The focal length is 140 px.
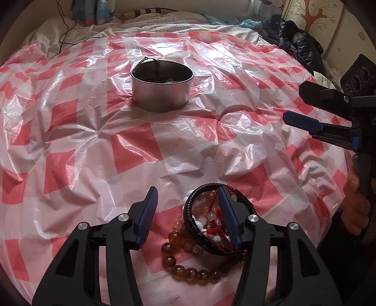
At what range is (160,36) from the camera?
431 millimetres

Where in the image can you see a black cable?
[68, 28]

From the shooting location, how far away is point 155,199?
0.371ft

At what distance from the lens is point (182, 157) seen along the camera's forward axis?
0.541ft

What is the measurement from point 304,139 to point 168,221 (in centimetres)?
27.6

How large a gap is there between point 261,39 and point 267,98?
826 millimetres

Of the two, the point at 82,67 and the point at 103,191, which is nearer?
the point at 103,191

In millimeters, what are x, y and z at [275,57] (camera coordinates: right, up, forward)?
(485, 527, 550)

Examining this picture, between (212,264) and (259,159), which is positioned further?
(259,159)

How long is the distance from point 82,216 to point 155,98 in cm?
17.2

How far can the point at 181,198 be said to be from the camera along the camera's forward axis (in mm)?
143

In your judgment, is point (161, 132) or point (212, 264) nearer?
point (212, 264)

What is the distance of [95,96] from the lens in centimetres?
19.5

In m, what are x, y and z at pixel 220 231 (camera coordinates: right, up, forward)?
(0.030, -0.068, 0.111)

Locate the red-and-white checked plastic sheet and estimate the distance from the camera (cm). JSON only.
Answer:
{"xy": [131, 146], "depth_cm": 16.4}

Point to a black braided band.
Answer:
[192, 211]

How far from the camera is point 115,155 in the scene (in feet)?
0.512

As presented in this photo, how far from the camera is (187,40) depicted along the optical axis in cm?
42.2

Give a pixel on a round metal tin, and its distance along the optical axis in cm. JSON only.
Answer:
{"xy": [162, 94], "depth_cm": 18.4}

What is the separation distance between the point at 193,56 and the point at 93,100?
293 mm

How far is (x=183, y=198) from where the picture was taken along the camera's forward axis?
0.469 feet
